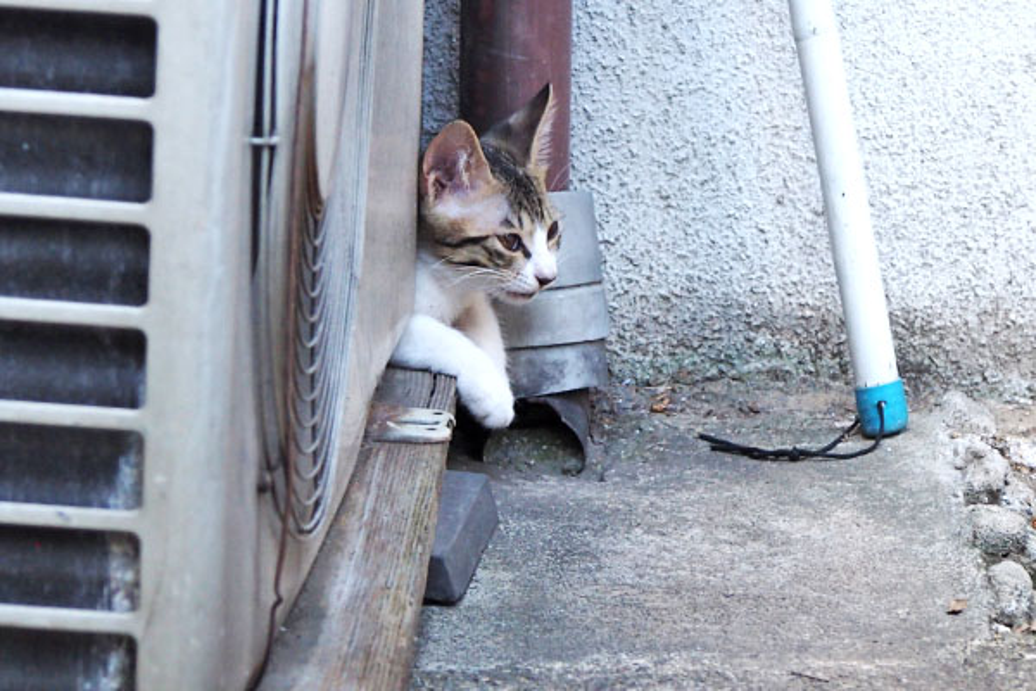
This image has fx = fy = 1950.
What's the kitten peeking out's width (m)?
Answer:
0.10
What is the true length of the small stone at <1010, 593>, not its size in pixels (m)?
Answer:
0.04
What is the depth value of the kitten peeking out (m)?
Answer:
1.49
